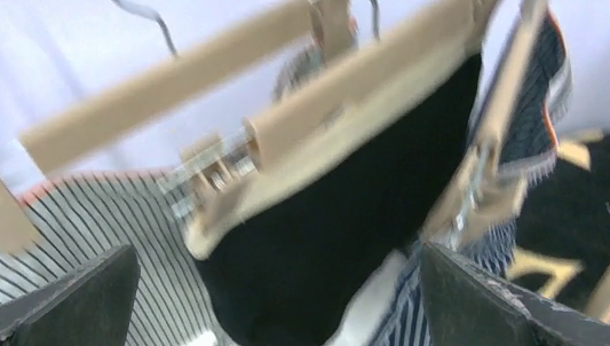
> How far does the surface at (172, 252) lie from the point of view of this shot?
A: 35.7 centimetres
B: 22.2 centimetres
A
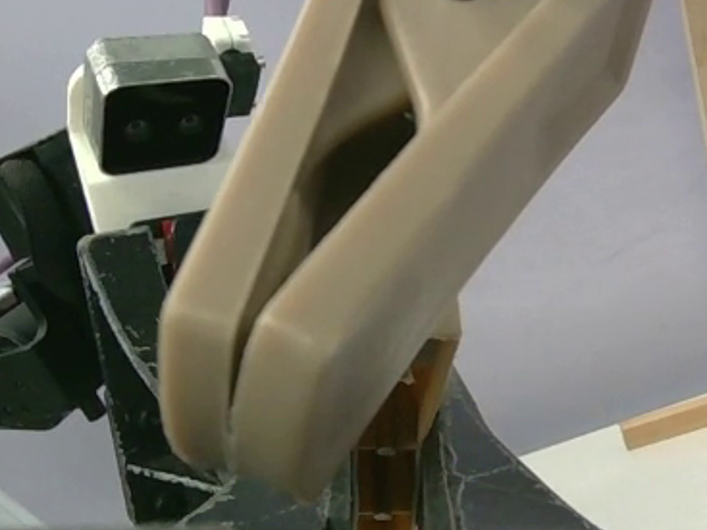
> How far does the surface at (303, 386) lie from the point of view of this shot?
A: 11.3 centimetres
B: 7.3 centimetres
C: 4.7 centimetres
B
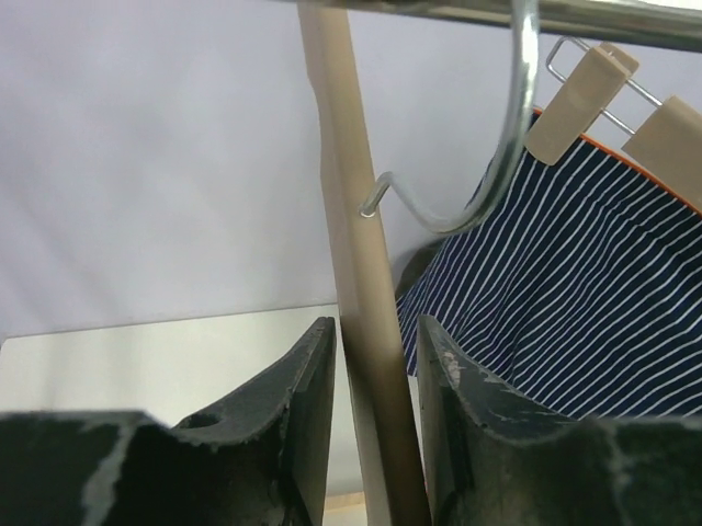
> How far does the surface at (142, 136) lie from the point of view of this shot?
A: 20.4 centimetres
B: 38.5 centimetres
B
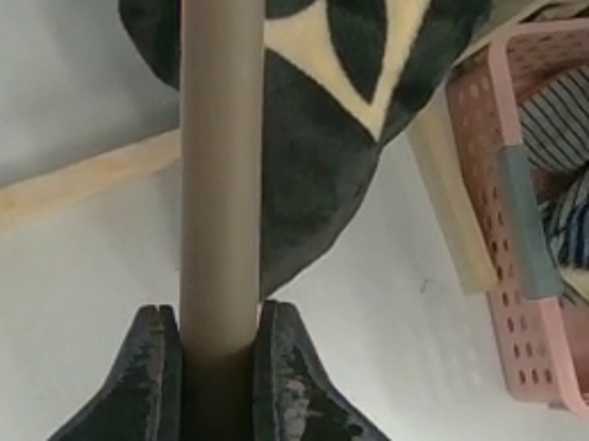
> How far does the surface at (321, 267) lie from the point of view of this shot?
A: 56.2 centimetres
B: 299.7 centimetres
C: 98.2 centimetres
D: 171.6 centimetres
A
